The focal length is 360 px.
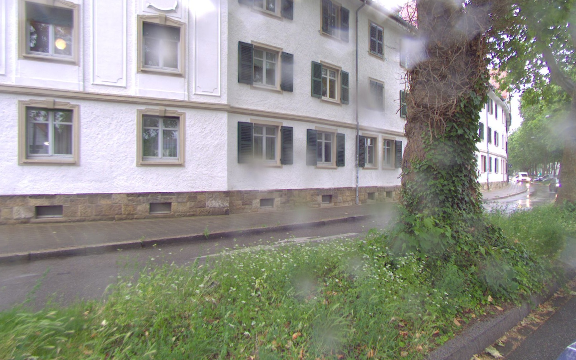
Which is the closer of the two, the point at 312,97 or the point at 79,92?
the point at 79,92

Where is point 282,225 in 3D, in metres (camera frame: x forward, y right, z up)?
(10.90, -0.16, -1.32)

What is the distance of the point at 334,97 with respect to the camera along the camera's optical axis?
54.9 feet

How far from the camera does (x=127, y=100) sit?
11.5 metres

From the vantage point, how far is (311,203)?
50.8 ft

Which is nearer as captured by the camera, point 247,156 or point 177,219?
point 177,219

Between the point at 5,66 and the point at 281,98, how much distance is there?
29.3 ft

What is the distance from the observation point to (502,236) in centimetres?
669

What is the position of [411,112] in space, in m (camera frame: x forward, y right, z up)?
(4.94, 1.74, 0.92)

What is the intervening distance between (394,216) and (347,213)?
29.2 ft

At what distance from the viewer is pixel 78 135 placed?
10984mm

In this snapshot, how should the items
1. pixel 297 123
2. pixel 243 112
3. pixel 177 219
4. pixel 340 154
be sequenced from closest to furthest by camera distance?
pixel 177 219 < pixel 243 112 < pixel 297 123 < pixel 340 154

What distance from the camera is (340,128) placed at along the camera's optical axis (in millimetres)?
16825

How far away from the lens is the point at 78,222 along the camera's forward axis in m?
10.9

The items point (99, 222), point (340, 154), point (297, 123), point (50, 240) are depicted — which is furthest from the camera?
point (340, 154)

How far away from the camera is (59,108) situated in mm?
10912

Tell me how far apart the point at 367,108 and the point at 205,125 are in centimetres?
925

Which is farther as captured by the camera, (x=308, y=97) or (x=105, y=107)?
(x=308, y=97)

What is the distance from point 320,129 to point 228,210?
228 inches

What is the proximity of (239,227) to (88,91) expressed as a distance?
627 centimetres

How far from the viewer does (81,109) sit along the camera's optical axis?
36.1 ft

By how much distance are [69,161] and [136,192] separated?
2100 millimetres

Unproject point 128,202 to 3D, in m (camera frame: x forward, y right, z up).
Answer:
(11.50, -5.10, -0.69)
